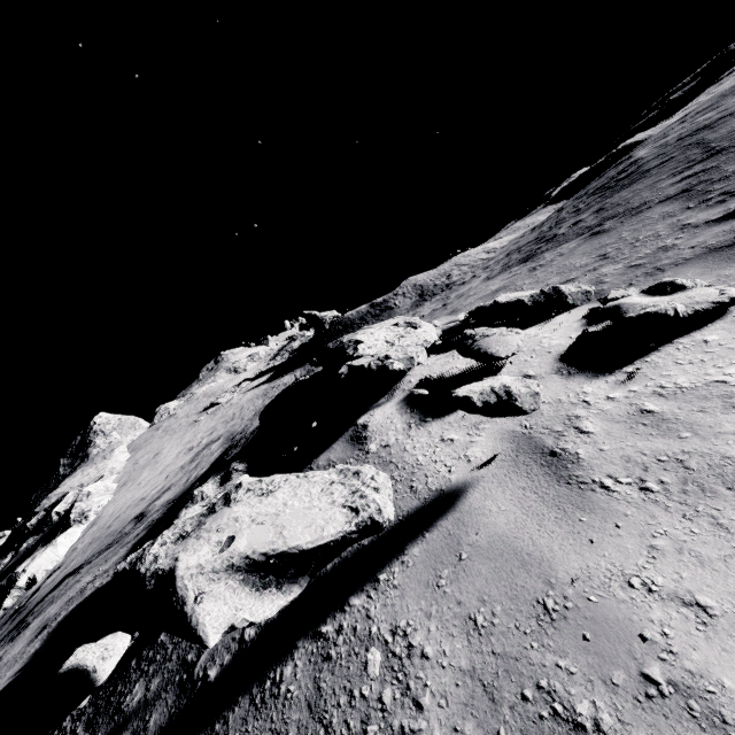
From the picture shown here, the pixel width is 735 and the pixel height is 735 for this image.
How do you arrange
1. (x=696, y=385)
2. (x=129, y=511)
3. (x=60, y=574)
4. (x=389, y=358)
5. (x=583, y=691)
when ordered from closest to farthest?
(x=583, y=691) < (x=696, y=385) < (x=389, y=358) < (x=60, y=574) < (x=129, y=511)

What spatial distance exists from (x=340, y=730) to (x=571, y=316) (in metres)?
5.06

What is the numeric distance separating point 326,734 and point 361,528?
46.8 inches

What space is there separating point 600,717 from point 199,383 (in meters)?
61.3

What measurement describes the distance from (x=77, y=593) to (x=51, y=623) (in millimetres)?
850

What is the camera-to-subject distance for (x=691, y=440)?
2219 millimetres

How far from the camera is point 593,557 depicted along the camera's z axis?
1861mm

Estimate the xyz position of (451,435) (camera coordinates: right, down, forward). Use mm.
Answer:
(809, 655, 3521)

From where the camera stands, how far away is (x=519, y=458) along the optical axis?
2783 millimetres

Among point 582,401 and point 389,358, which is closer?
point 582,401

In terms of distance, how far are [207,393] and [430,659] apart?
5201cm

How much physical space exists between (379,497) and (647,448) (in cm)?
178

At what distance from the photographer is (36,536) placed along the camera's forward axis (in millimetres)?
28672

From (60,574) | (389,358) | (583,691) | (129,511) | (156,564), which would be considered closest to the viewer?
(583,691)

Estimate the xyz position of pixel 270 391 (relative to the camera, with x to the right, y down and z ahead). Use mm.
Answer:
(-9143, 2218, 34625)

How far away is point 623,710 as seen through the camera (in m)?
1.36

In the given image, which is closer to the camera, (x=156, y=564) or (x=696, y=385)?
(x=156, y=564)

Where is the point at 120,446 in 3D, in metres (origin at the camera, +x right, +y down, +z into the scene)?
(-24.83, 7.89, 36.88)

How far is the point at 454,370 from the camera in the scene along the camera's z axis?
5.00 metres

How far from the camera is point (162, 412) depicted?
4806cm

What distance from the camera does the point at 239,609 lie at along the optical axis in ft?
5.04

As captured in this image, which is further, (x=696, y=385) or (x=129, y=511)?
(x=129, y=511)

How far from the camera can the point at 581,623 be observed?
1657 mm
